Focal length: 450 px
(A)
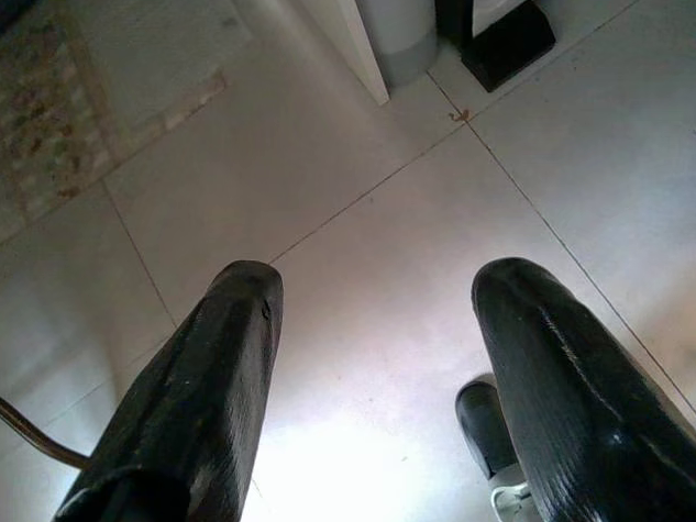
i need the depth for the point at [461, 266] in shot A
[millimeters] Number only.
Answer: 637
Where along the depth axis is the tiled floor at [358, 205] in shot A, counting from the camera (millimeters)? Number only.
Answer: 686
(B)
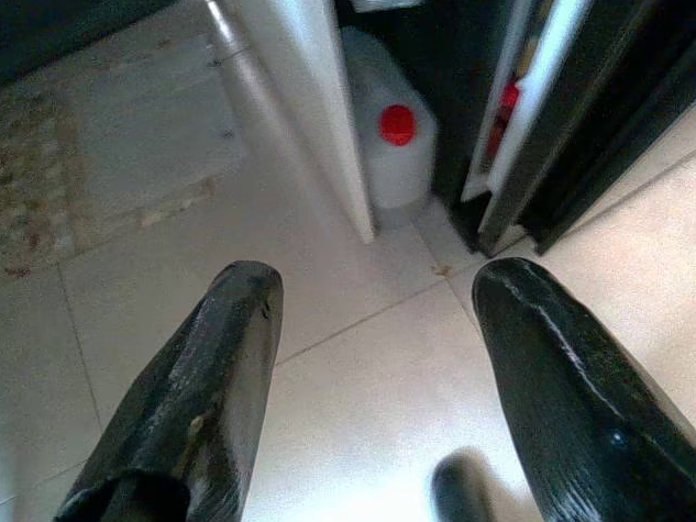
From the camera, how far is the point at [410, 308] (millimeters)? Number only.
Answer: 676
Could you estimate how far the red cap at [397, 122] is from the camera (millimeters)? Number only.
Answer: 481
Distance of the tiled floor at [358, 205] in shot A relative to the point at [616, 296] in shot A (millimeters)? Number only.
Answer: 375
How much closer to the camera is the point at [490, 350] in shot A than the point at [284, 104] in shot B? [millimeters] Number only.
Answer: 704
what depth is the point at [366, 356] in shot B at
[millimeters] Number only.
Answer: 663
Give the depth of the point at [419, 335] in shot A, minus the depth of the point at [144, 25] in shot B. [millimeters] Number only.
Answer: -253
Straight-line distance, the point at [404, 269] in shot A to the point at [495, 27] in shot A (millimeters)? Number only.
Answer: 365
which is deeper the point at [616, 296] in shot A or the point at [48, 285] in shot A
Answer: point at [48, 285] in shot A
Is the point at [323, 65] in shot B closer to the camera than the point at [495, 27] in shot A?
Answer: Yep.
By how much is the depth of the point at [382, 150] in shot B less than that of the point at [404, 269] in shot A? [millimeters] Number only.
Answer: 158
